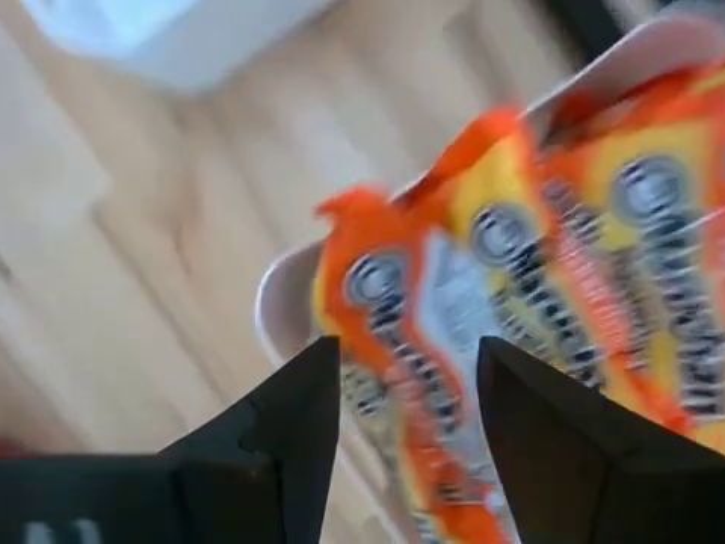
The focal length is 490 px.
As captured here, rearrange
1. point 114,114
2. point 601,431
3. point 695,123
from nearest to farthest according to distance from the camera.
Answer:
point 601,431 < point 695,123 < point 114,114

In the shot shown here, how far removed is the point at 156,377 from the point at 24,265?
0.291 feet

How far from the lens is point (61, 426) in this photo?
254mm

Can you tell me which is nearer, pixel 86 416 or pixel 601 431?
pixel 601 431

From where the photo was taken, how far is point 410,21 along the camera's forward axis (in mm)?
247

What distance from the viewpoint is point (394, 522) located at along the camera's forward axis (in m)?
0.259

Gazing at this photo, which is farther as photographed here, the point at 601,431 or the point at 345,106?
the point at 345,106

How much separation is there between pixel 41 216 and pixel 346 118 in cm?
16.5

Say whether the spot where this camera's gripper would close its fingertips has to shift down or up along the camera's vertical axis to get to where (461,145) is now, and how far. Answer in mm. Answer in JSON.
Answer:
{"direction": "up", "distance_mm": 66}

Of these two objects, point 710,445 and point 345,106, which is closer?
point 710,445

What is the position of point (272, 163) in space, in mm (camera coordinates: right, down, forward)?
(-46, -55, 250)

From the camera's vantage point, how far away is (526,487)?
79mm

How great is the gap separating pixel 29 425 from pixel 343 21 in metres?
0.265

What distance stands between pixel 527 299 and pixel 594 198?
0.041 m

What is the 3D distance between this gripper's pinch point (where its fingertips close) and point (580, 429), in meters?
0.049

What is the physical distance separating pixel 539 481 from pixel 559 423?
0.013 metres

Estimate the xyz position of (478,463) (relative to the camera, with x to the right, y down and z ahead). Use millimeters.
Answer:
(36, 59, 150)

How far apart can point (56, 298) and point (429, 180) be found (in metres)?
0.201

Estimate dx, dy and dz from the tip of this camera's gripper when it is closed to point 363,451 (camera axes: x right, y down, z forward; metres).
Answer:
(-0.010, 0.075, 0.148)

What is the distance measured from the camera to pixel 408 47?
248mm

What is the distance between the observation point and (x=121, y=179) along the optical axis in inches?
9.82

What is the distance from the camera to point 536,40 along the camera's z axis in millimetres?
248

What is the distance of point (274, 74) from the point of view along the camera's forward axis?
0.248 meters

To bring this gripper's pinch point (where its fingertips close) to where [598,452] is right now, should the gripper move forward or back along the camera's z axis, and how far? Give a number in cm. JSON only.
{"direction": "back", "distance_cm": 5.0}

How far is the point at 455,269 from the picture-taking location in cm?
16.1

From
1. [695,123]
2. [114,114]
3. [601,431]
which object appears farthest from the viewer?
[114,114]

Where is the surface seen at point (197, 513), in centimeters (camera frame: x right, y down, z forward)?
(-1.3, 1.9, 3.8)
